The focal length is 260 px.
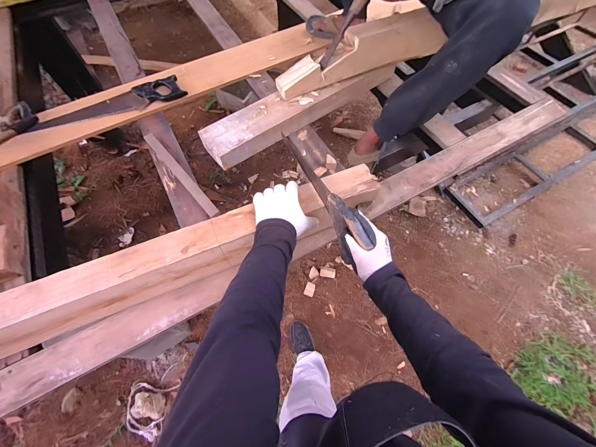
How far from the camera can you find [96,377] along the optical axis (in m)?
1.269

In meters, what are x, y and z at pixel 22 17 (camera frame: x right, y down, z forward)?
(-1.546, -1.157, 1.433)

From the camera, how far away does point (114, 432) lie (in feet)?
3.938

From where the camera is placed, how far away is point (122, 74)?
104.2 cm

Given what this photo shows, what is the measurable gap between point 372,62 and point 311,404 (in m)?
1.060

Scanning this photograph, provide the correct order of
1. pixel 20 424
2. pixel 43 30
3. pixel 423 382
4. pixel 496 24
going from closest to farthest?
pixel 423 382
pixel 496 24
pixel 20 424
pixel 43 30

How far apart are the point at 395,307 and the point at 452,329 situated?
93 mm

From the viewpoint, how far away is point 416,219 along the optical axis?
5.237ft

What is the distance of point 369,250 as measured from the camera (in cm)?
44.4

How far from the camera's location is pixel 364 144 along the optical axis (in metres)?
0.840

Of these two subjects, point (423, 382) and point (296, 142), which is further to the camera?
point (296, 142)

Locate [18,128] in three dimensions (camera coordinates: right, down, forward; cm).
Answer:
(-93.5, -31.9, 85.4)

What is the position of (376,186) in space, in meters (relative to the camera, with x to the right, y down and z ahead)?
(0.193, -0.090, 0.625)

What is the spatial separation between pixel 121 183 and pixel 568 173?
3.150 m

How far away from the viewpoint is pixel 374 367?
1247 mm

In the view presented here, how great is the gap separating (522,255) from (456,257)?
0.399 m

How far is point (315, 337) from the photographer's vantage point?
1302 mm

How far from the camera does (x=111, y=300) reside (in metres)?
0.532

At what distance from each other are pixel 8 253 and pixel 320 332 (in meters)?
1.181

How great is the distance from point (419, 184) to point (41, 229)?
3.875ft

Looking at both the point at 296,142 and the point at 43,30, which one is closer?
the point at 296,142

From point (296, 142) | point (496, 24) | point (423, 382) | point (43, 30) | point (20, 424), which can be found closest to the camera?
point (423, 382)

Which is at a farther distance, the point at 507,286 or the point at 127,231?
the point at 127,231
